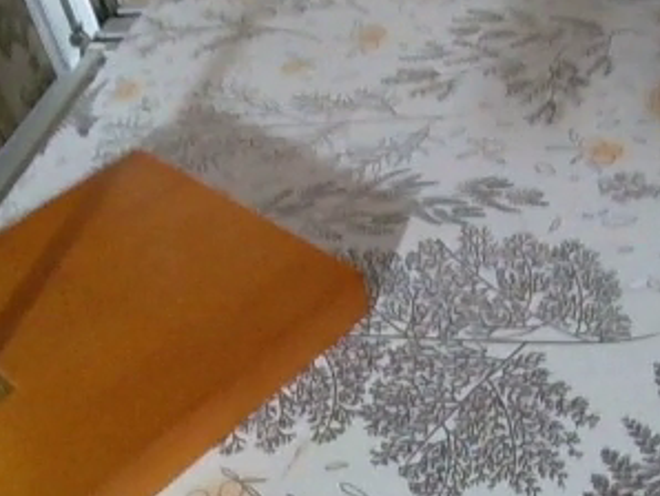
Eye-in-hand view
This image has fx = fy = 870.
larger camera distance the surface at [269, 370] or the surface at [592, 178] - the surface at [592, 178]
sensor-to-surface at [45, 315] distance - 0.271 metres
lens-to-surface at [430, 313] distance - 0.268 metres
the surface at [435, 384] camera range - 0.247 metres
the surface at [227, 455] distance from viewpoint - 0.241 metres
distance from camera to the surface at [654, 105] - 0.331 metres
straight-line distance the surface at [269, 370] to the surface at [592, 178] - 0.138 metres
